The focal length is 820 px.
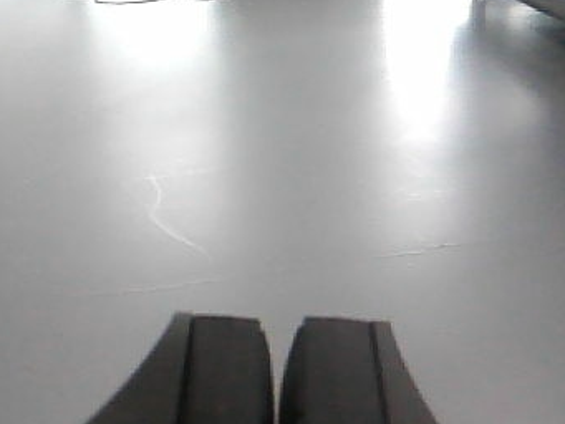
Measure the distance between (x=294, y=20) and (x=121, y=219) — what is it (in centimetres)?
187.0

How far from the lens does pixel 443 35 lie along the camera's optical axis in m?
3.33

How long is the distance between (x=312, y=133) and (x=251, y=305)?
91.9cm

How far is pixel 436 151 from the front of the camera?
2.35 m

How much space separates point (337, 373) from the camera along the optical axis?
0.11 m

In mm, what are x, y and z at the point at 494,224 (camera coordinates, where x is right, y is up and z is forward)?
(503, -29, 1975)

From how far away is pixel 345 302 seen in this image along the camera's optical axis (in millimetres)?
1709

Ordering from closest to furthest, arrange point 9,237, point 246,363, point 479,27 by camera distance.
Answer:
point 246,363 < point 9,237 < point 479,27

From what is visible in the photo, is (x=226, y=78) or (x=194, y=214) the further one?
(x=226, y=78)

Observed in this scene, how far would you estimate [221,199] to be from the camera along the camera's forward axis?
6.996 ft

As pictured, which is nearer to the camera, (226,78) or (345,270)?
(345,270)

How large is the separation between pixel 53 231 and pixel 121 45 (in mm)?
1593

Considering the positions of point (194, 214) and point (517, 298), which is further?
point (194, 214)

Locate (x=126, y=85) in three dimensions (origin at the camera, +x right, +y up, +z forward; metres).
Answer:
(-0.570, 0.463, 2.970)

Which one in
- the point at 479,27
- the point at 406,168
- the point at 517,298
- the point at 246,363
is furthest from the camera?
the point at 479,27

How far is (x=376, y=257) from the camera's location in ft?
6.09

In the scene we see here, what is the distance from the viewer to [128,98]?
2.84 meters

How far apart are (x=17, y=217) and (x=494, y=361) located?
122.7cm

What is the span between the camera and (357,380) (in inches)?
4.23

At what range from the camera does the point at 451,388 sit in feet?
4.82

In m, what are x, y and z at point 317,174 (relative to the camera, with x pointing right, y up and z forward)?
(0.095, 0.102, 2.246)

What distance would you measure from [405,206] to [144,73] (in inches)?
55.17

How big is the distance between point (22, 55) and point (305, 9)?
1304 mm
